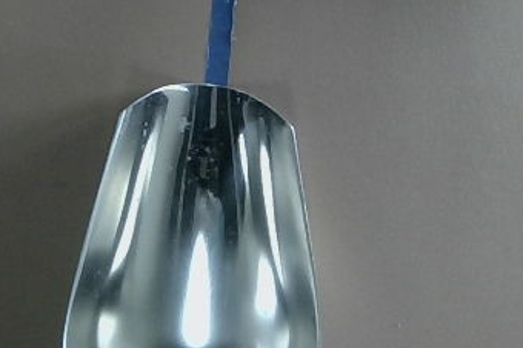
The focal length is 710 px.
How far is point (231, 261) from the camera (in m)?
0.284
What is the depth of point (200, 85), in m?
0.302
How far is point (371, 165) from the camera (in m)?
0.310
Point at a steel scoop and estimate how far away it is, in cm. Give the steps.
Location: (193, 322)
Opposite edges: (77, 274), (313, 274)
Size in the image = 313 - 77 = 236 px
True size ≈ 9.4 cm
Depth = focal length · true size / size in the image = 710 · 9.4 / 236 = 28.3 cm
